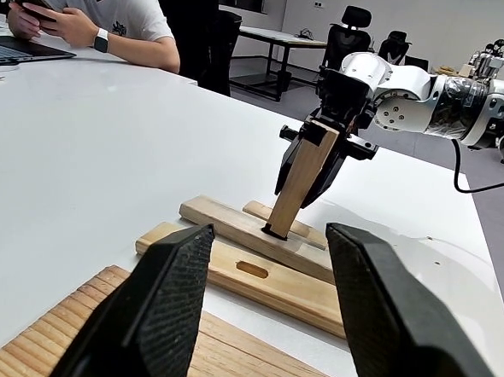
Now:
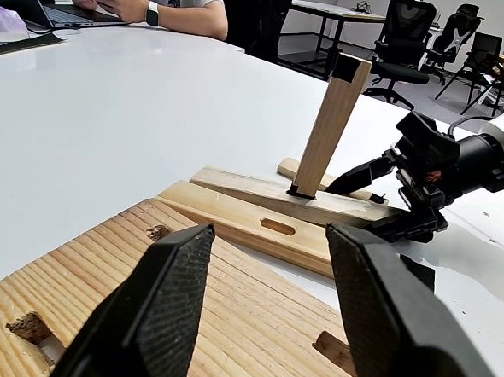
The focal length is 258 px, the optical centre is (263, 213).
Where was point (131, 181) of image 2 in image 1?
[87, 241]
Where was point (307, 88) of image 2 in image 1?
[263, 121]
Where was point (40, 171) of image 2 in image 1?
out of view
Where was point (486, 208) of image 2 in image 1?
[430, 232]
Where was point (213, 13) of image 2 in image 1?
[165, 48]
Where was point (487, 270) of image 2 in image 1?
[436, 294]
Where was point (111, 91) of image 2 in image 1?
[58, 136]
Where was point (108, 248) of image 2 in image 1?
[68, 333]
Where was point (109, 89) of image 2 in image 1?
[56, 133]
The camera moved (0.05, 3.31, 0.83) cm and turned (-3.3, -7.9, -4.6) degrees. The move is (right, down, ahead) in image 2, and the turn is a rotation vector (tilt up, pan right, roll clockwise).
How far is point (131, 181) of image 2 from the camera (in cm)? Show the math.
Same point in image 1: (87, 241)
Lens distortion: small
Corrected for the turn = (87, 241) rotated by (3.3, 7.9, 4.6) degrees = (134, 213)
Shift in y = 213 − 181 = 32 px
Pixels from centre = 213 − 213 = 0 px
Depth = (focal length × move down − pixels from centre × move ahead) / shift = (258 × 3.31 − 0 × 0.83) / 32 = (853.98 − 0) / 32 = 853.98 / 32 = 26.7 cm
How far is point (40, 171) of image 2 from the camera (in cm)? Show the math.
Same point in image 1: out of view, so can't triangulate
Estimated depth ≈ 26.5 cm
